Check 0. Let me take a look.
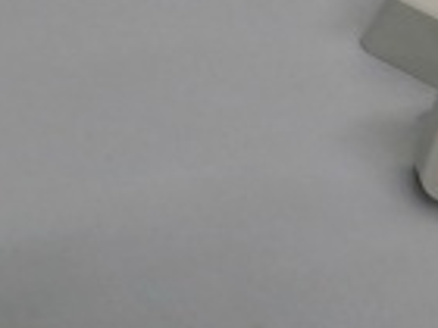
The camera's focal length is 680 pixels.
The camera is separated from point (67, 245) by 0.170 m.
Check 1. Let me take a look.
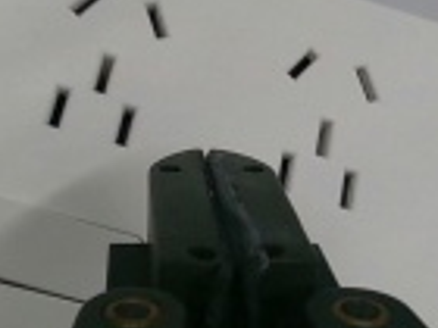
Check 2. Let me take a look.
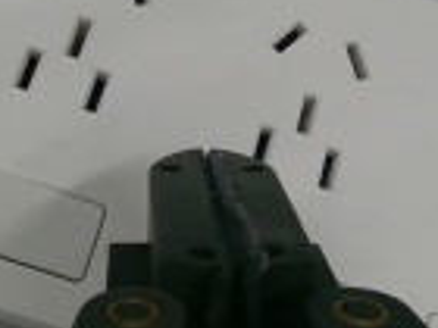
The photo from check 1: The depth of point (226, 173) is 0.097 m.
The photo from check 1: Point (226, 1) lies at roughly 0.139 m from the camera.
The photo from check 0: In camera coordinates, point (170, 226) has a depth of 0.181 m.
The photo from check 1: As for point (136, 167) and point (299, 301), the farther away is point (136, 167).
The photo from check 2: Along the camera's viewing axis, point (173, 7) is 0.129 m out.
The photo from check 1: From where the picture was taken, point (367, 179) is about 0.134 m away.
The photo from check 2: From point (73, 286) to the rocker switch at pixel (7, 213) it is 0.016 m.
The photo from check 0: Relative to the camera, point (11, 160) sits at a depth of 0.181 m.
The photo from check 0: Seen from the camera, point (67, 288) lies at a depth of 0.164 m.
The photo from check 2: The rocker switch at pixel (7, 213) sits 0.110 m from the camera.
